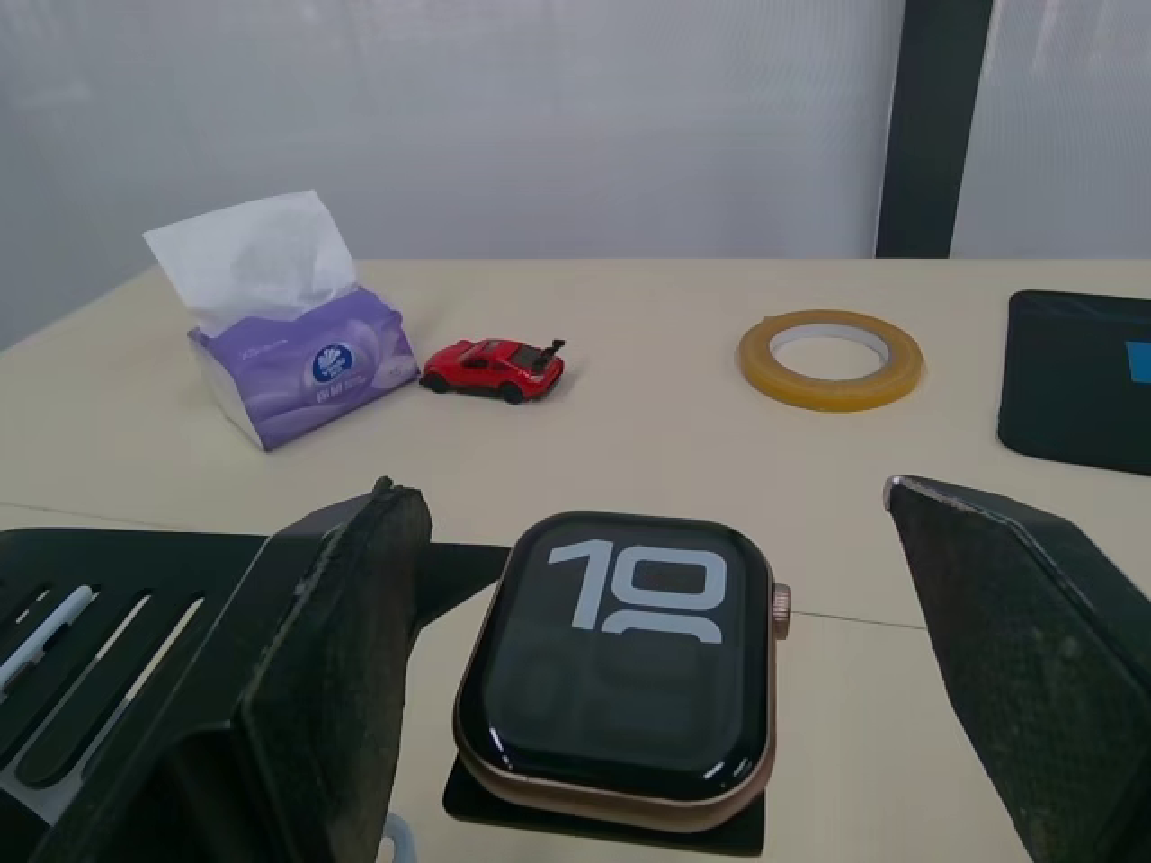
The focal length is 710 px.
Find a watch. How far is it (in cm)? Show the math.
Position in the image: (617, 696)
Edge pixels: (475, 646), (774, 688)
Size in pixels = √((774 − 475)² + (688 − 646)²) = 302 px
True size ≈ 3.5 cm
Distance from the camera = focal length × true size / size in pixels = 710 × 3.5 / 302 = 8.2 cm
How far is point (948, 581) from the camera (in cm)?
8.7
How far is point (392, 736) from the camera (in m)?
0.087
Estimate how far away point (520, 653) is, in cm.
8.4
